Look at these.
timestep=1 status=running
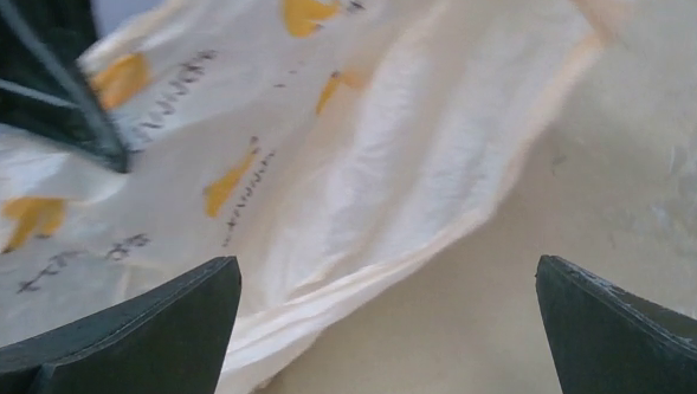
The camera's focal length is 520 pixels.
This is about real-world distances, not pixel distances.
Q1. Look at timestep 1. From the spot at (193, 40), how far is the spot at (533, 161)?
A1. roughly 257 mm

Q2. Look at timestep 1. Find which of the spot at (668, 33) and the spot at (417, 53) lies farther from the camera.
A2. the spot at (668, 33)

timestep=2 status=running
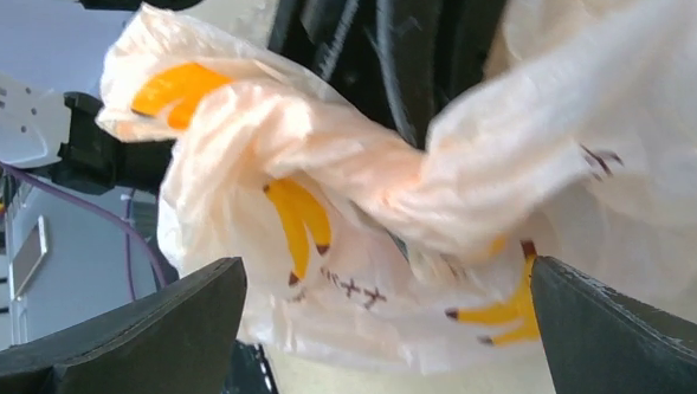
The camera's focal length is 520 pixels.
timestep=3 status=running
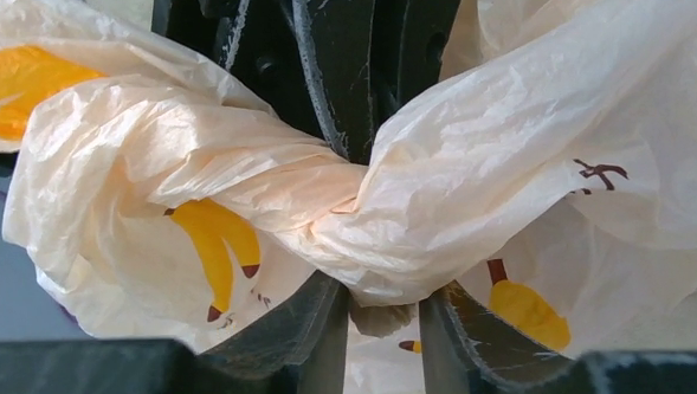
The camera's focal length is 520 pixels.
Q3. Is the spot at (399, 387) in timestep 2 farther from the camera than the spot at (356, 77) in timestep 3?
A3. yes

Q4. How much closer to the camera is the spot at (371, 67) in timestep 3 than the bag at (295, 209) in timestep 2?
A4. 61 mm

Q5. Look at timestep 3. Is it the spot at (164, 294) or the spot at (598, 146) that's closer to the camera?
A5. the spot at (598, 146)

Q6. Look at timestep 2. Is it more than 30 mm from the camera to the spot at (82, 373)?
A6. yes

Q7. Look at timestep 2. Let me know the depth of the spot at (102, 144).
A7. roughly 521 mm

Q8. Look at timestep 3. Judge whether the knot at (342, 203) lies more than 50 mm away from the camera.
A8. yes

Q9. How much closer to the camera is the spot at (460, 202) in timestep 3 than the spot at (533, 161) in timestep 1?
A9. 284 mm

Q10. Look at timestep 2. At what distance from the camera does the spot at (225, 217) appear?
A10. roughly 181 mm

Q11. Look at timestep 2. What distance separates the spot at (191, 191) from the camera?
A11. roughly 174 mm

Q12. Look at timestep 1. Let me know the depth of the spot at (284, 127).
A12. roughly 276 mm

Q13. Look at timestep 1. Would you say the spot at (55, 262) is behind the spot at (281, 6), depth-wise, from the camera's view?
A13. yes

